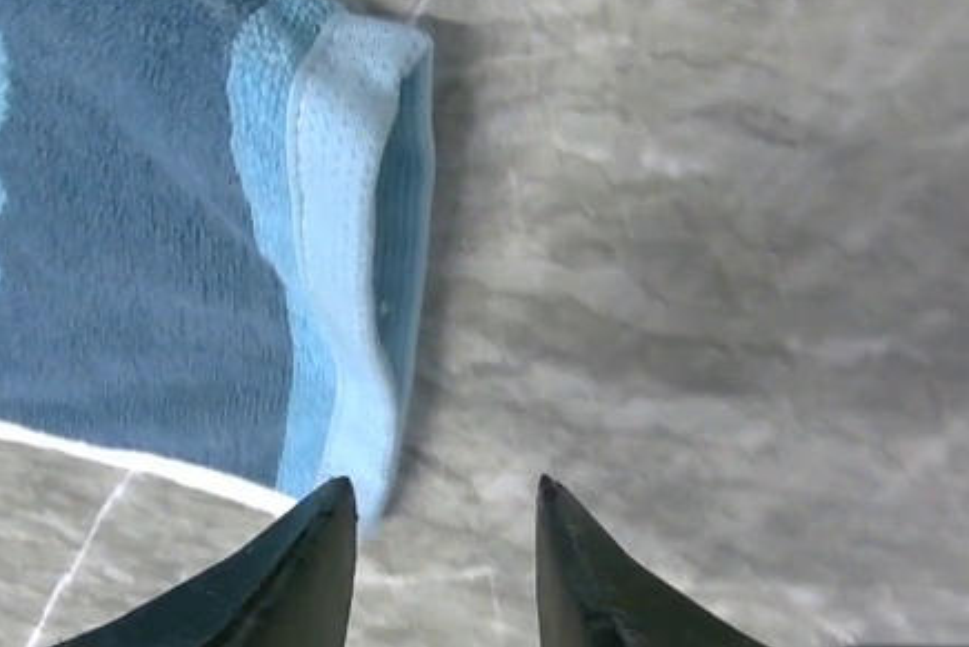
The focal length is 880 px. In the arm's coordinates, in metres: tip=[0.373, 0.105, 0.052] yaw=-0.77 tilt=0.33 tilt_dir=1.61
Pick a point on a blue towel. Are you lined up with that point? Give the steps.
Blue towel: at (87, 181)
Where the gripper would land: (493, 375)
Gap right in the image: about -0.079 m
Gap up in the image: about 0.037 m
Image right, in the arm's axes = (cos(yaw), sin(yaw)) = (cos(-0.77), sin(-0.77)) = (0.718, -0.696)
Image up, in the arm's axes = (-sin(yaw), cos(yaw)) = (0.696, 0.718)
Move = gap right * image right + gap up * image up = -0.079 * (0.718, -0.696) + 0.037 * (0.696, 0.718) = (-0.031, 0.082) m
Target = tip + move = (0.373, 0.105) + (-0.031, 0.082) = (0.342, 0.187) m
Distance to move = sqrt((-0.031)^2 + 0.082^2) = 0.088 m
Lined up (within 0.02 m)? 0.088 >= 0.02, so no
